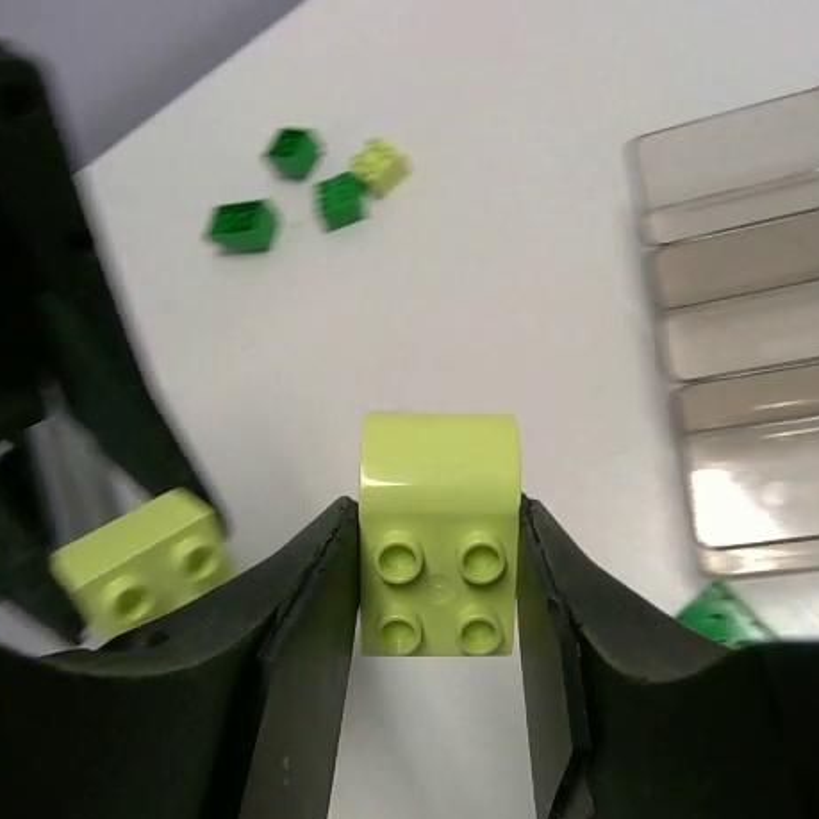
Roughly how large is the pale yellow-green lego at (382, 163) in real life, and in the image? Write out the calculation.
Real size ~ 3.5 cm
Edge pixels: (364, 185), (396, 149)
Size in the image = sqrt((396 - 364)**2 + (185 - 149)**2) = 48 px
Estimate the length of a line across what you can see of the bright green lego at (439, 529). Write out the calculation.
Real size ~ 4.9 cm
Edge pixels: (439, 416), (439, 653)
Size in the image = 653 - 416 = 237 px
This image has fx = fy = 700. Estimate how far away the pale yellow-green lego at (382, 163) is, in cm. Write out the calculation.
Depth = focal length * real size / size in the image = 700 * 3.5 / 48 = 51.0 cm
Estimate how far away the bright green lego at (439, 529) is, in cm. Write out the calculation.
Depth = focal length * real size / size in the image = 700 * 4.9 / 237 = 14.5 cm
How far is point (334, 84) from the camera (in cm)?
59.2
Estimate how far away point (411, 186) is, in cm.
51.3
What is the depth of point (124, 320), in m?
0.18
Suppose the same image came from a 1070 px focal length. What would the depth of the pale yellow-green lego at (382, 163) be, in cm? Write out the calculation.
Depth = focal length * real size / size in the image = 1070 * 3.5 / 48 = 78.0 cm
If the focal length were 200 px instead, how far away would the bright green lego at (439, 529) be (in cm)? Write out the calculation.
Depth = focal length * real size / size in the image = 200 * 4.9 / 237 = 4.1 cm
